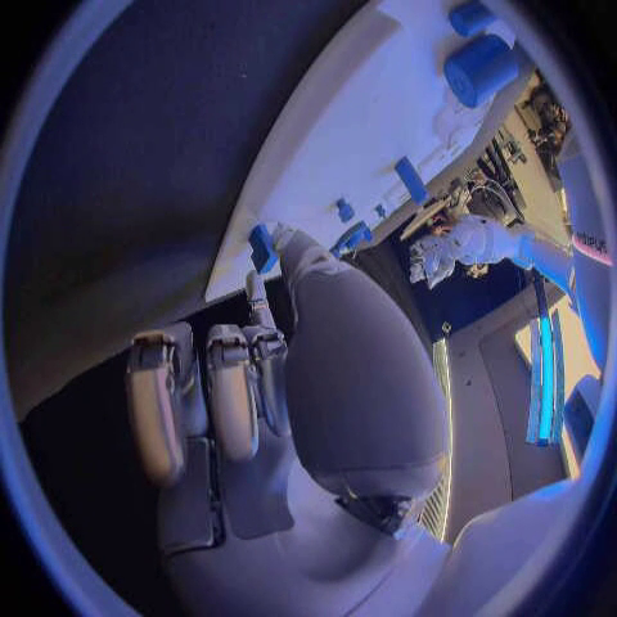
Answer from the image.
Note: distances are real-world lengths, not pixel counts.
- How far do you reckon pixel column 158, row 259 is from pixel column 192, row 243? No need to be exact.
- Straight-line distance, pixel column 158, row 259 to pixel column 192, row 243: 1 in.
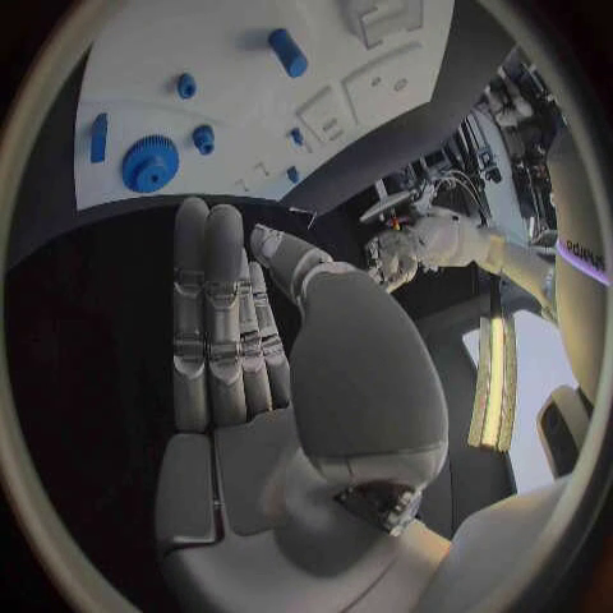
- How far do you reckon pixel column 387, row 201 is from pixel column 420, row 201? No need to be exact.
- Straight-line distance, pixel column 387, row 201 to pixel column 420, row 201: 12 in.
